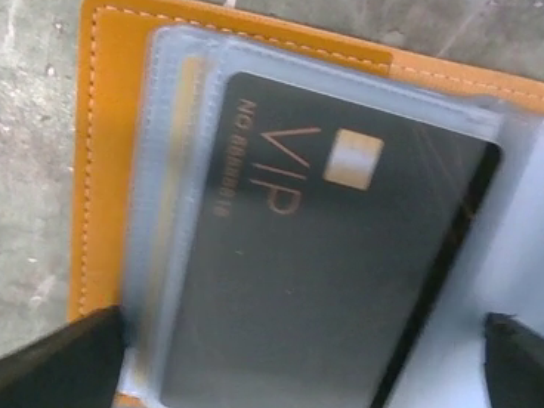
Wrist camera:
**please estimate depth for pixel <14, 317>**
162 millimetres

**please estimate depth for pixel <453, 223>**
133 millimetres

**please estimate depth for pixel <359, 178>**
130 millimetres

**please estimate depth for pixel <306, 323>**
145 millimetres

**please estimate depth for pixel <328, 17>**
129 millimetres

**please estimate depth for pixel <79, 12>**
131 millimetres

